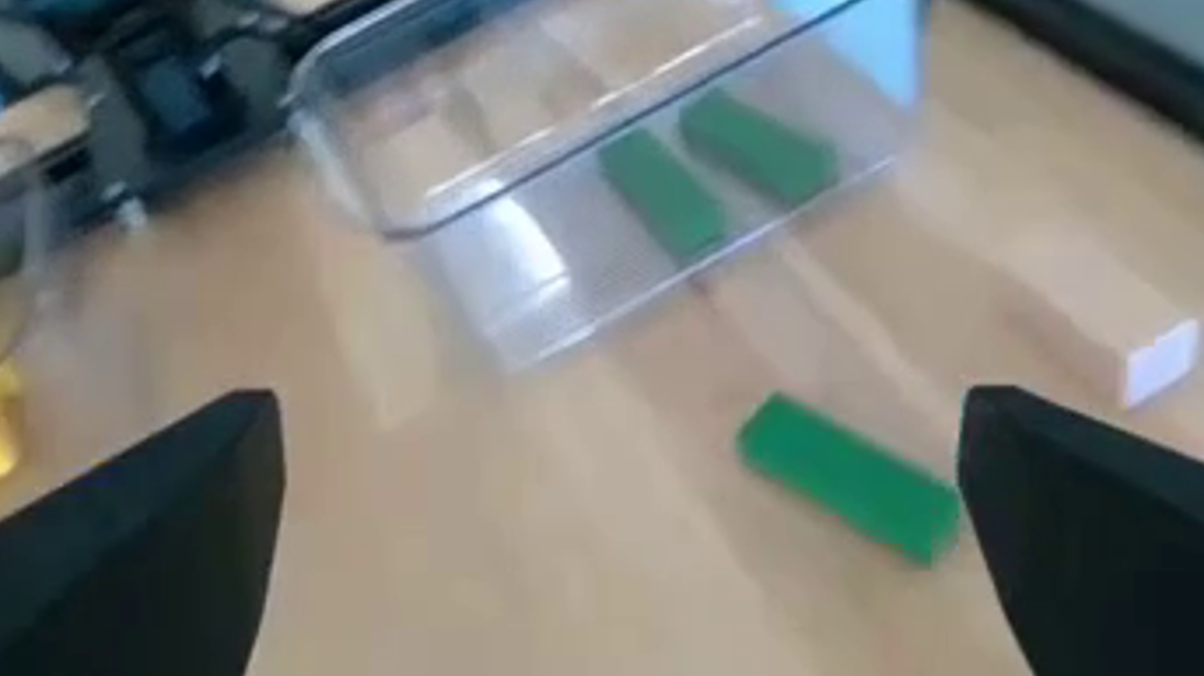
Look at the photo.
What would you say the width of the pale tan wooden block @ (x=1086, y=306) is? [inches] about 1.5 inches
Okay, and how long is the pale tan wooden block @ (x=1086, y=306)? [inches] about 2.7 inches
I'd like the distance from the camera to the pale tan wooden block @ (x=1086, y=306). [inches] about 14.6 inches
